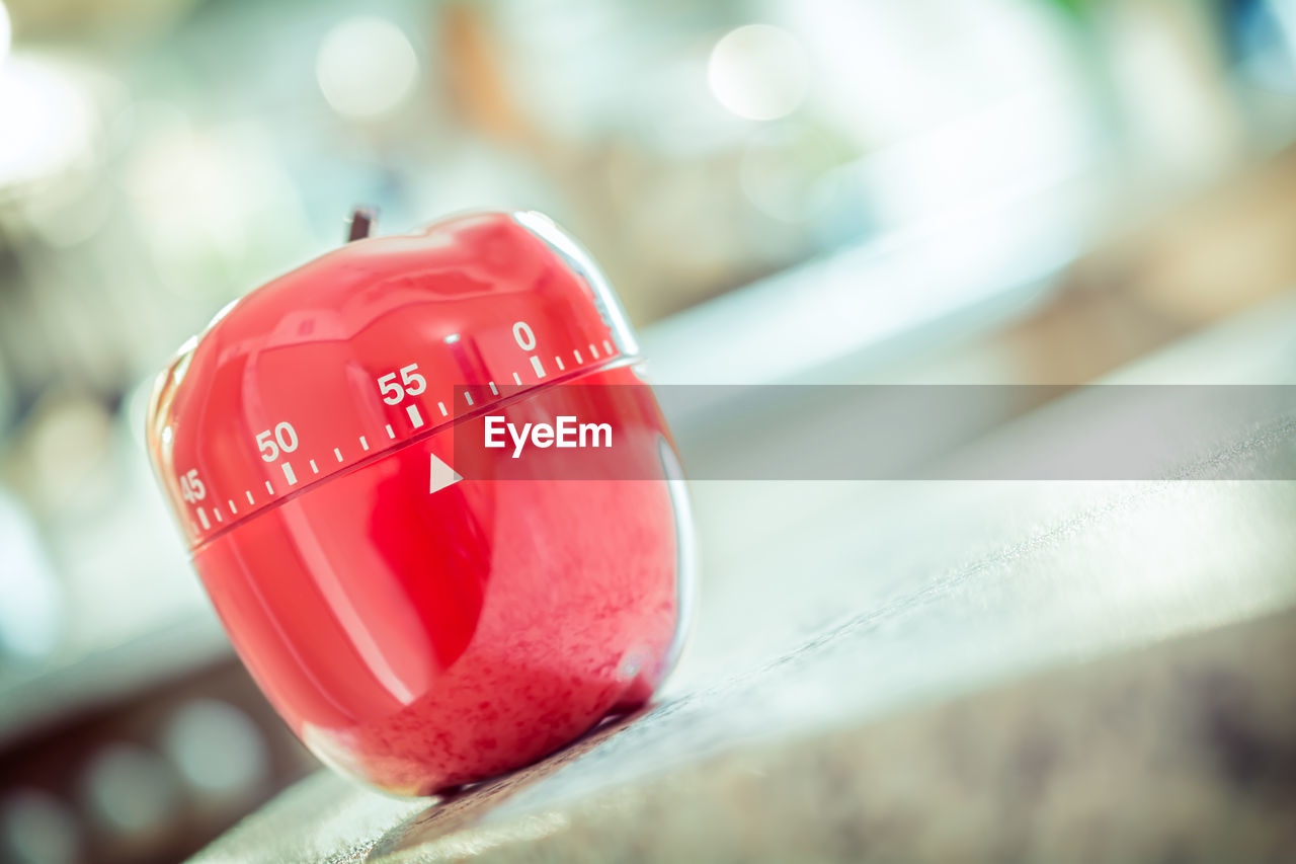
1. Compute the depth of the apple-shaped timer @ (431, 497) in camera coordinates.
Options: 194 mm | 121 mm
194 mm
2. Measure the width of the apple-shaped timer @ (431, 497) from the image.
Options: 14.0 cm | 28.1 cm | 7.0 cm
7.0 cm
